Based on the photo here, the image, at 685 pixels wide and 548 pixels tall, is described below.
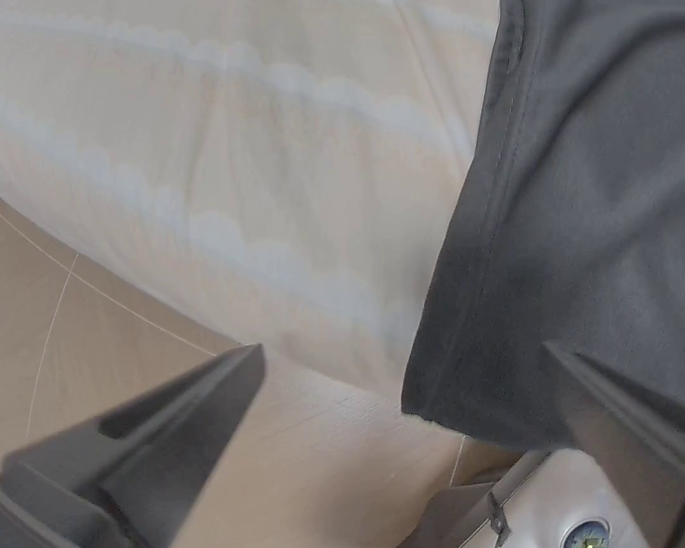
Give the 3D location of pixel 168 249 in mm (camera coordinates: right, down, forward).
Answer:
(-74, -8, 136)

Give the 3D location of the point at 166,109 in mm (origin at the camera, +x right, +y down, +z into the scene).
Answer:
(-86, -72, 135)

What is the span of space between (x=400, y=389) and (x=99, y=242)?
0.160m

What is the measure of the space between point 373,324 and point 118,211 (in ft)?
0.407

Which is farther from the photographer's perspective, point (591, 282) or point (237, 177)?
point (237, 177)

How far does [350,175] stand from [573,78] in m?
0.116

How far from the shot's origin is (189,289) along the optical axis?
0.144 meters

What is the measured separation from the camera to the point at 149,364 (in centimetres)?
57.0

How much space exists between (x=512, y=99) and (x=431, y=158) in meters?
0.047

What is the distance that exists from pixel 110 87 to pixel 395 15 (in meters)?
0.159

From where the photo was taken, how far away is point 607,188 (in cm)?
10.2

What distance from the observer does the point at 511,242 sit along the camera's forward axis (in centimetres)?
10.8

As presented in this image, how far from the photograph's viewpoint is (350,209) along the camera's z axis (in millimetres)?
120

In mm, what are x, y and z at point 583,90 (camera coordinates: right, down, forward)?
(110, -80, 109)

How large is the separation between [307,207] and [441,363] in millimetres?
75

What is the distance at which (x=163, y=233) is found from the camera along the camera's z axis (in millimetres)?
134

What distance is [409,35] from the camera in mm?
130

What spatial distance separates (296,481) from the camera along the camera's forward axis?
51.8 cm

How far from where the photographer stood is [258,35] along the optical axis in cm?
13.7
